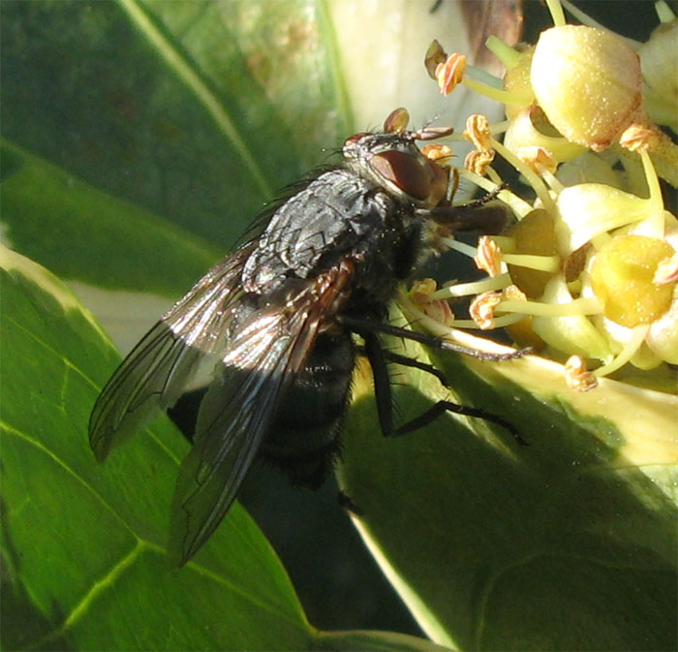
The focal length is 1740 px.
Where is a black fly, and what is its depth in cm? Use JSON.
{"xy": [287, 330], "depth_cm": 4.8}
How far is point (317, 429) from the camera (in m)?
0.05
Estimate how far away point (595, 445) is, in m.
0.04
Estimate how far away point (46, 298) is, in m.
0.05
